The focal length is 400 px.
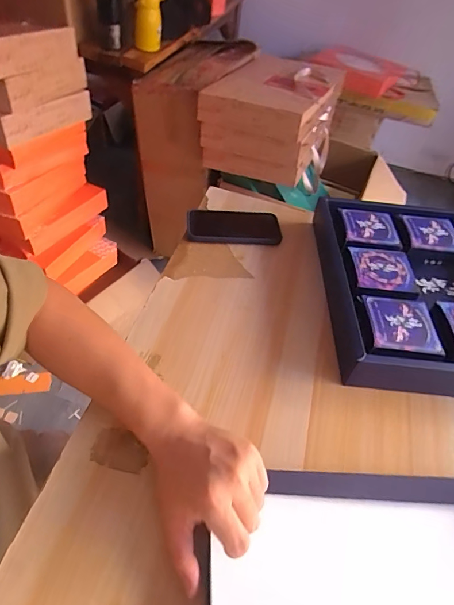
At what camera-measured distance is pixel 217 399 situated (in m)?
0.492

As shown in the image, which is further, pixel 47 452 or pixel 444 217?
pixel 444 217

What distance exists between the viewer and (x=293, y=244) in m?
0.710

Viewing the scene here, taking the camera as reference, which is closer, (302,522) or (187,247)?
(302,522)

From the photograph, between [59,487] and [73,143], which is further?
[73,143]

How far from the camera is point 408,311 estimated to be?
1.811ft

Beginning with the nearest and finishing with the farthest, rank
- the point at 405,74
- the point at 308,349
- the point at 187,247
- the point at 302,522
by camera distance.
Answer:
the point at 302,522, the point at 308,349, the point at 187,247, the point at 405,74

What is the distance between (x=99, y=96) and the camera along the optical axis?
216.8 centimetres

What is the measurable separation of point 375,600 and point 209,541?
6.11 inches

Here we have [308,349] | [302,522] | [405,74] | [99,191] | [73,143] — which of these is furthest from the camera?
[405,74]

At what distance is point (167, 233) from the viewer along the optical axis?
1.681 metres

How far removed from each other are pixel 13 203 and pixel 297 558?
3.615ft

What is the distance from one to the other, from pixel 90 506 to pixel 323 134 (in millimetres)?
1462

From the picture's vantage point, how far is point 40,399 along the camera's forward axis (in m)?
1.231

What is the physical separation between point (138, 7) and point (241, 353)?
3.814ft

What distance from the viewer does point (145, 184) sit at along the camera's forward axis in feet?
5.182

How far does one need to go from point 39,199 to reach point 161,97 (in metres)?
0.489

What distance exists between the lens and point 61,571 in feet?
1.119

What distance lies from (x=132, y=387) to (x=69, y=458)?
9.7cm

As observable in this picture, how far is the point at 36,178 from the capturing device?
1.093 metres

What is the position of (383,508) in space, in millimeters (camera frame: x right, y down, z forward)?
(155, 206, 415)

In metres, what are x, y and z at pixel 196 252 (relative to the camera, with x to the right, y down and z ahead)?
(-0.052, -0.082, 0.662)

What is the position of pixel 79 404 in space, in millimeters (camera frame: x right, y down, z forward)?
(-466, 319, 1225)
